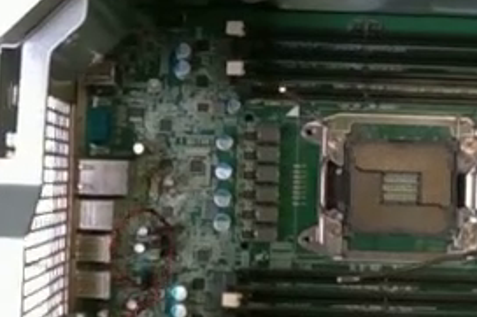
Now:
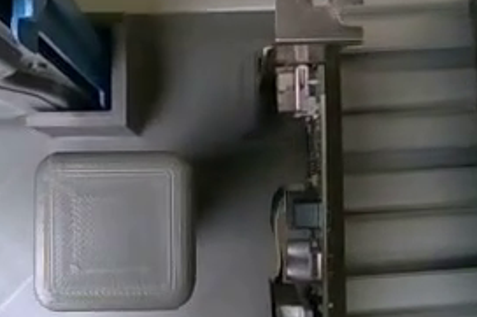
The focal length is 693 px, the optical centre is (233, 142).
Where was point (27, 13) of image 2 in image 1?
out of view
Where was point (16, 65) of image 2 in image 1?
out of view
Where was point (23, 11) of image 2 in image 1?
out of view
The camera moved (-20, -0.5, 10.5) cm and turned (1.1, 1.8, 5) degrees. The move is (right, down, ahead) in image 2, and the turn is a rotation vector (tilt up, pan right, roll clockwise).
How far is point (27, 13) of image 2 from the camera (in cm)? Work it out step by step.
Match in image 1: out of view, so can't triangulate
Estimated depth ≈ 13.7 cm
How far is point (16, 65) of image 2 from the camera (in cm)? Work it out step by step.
Match in image 1: out of view, so can't triangulate
Estimated depth ≈ 16.6 cm
